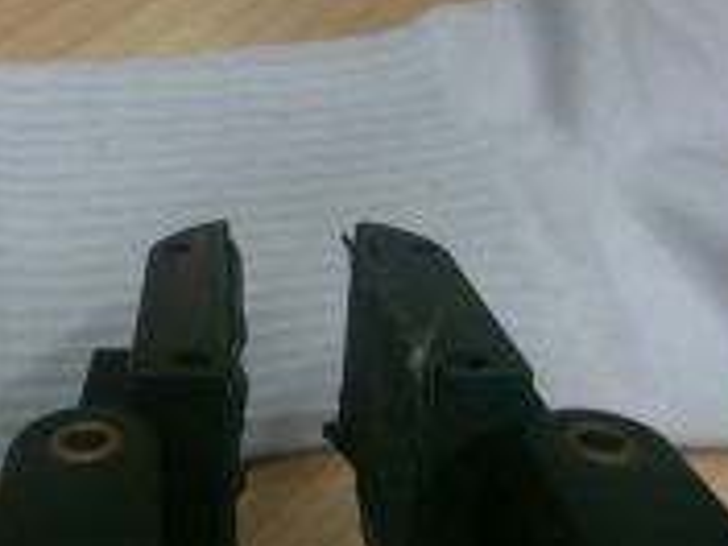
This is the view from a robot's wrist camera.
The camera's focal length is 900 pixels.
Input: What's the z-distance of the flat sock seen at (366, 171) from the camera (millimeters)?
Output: around 147mm
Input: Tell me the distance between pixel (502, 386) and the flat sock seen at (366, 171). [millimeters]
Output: around 74mm
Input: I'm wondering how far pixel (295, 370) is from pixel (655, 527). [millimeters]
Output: around 71mm
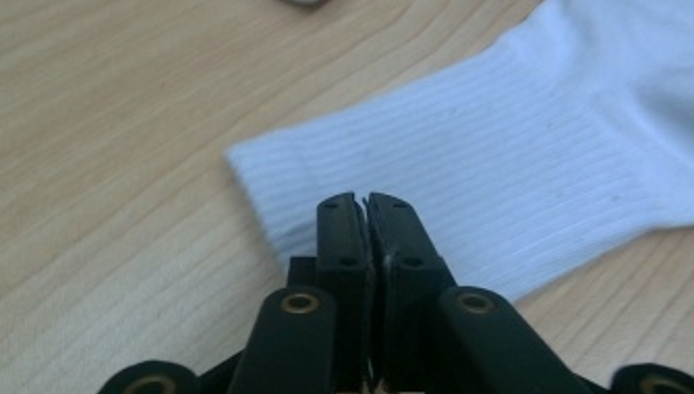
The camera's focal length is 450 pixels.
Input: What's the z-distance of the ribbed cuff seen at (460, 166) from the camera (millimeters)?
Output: around 119mm
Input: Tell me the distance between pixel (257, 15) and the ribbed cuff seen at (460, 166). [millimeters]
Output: around 93mm
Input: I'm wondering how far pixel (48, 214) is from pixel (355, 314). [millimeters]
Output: around 101mm
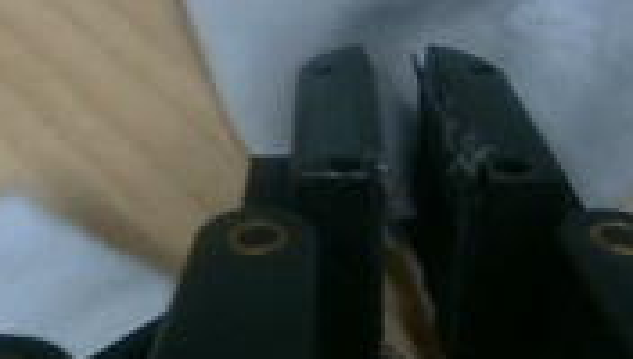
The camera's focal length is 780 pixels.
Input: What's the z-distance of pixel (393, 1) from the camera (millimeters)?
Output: around 92mm
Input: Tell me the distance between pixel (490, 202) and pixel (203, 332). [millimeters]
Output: around 29mm
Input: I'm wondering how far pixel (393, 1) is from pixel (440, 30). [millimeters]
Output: around 7mm
